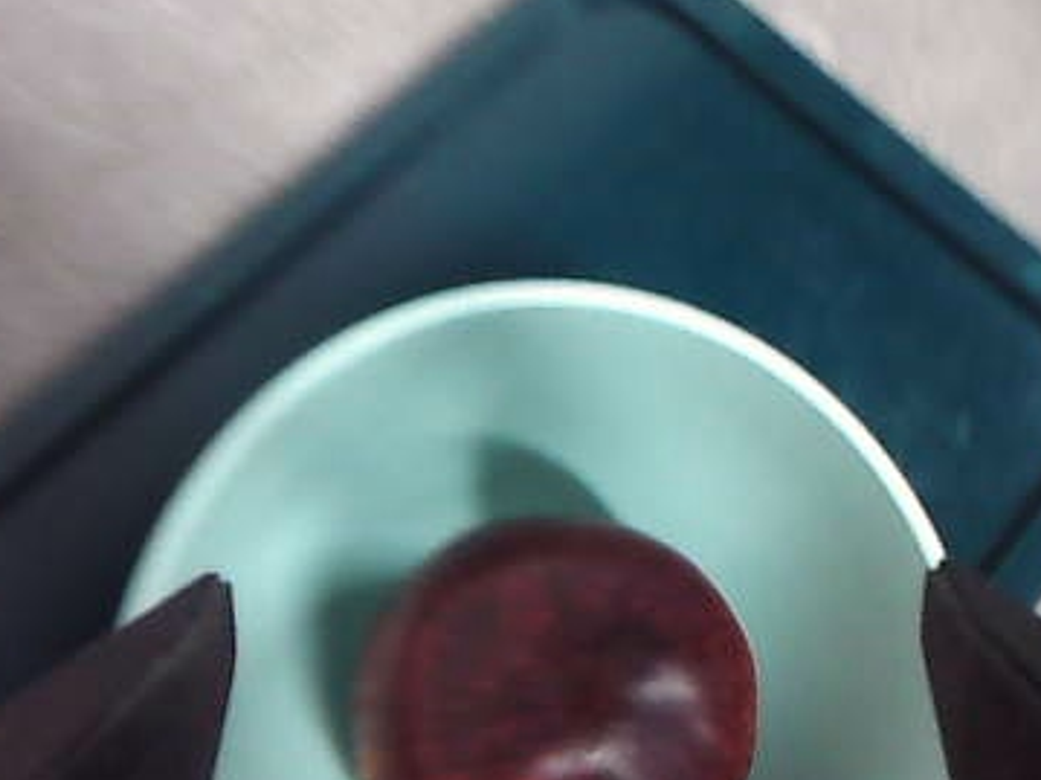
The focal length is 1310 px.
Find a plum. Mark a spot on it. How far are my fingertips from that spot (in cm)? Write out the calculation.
Where the fingertips would meet: at (595, 605), depth ≈ 12.3 cm
Plum: at (555, 720), depth ≈ 18.5 cm
Forward = object depth - fingertip depth = 18.5 - 12.3 = 6.2 cm
Right of the fingertips ≈ -0.5 cm
Down from the fingertips ≈ 3.1 cm
Total distance = √(forward² + right² + down²) = √(6.2² + (-0.5)² + 3.1²) = 6.9 cm
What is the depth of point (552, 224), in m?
0.27
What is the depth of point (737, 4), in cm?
29.8
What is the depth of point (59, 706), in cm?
9.5
